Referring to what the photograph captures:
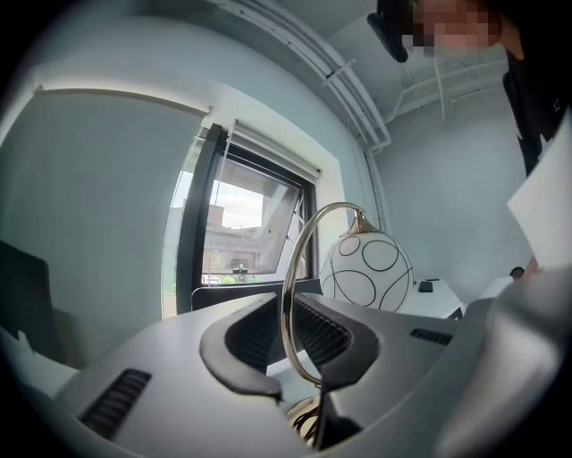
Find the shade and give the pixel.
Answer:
(366, 273)

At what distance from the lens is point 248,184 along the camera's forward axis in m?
0.767

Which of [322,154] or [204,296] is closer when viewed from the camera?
[204,296]

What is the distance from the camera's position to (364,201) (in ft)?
3.808

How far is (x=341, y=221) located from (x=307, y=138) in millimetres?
549

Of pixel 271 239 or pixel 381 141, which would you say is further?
pixel 381 141

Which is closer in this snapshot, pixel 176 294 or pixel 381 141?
pixel 176 294

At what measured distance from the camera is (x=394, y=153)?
1.569m

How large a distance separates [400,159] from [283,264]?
7.235 feet

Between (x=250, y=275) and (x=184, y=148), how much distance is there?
2.895 feet

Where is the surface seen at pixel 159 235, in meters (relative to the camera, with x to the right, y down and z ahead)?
(-0.381, 0.020, 0.320)

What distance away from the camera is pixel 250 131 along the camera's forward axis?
0.636m

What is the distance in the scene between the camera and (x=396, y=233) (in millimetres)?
1532

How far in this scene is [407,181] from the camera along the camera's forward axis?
4.744 ft

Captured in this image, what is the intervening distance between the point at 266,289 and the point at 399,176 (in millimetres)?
2268

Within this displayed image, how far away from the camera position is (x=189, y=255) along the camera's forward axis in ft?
1.498

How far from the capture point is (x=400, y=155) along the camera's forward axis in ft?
4.925

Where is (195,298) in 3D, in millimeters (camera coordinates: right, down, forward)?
(-173, 133, 214)
